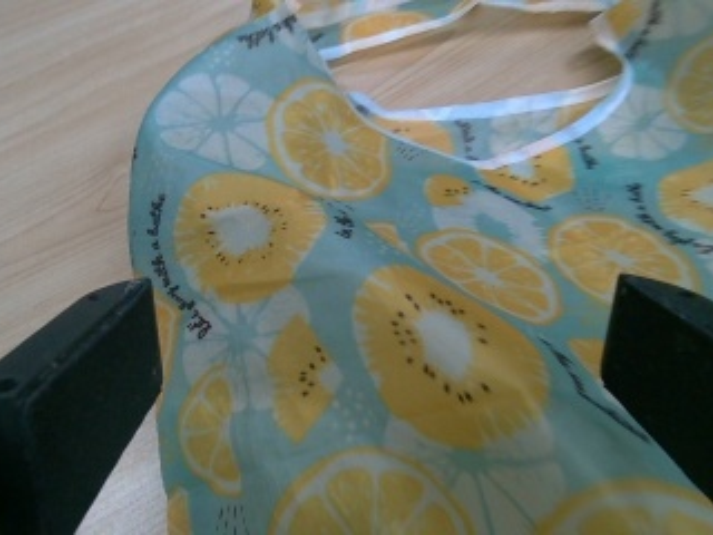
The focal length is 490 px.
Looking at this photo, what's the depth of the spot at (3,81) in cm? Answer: roughly 23.0 centimeters
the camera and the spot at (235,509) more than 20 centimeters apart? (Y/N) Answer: N
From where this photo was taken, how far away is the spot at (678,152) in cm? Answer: roughly 23.0 centimeters
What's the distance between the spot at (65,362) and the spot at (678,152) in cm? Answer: roughly 25.9 centimeters
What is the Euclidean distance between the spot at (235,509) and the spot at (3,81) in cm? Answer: roughly 23.9 centimeters
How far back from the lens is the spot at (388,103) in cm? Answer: roughly 24.3 centimeters
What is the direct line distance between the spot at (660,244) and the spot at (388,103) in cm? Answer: roughly 13.5 centimeters
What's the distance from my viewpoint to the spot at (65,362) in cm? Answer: roughly 6.2 centimeters
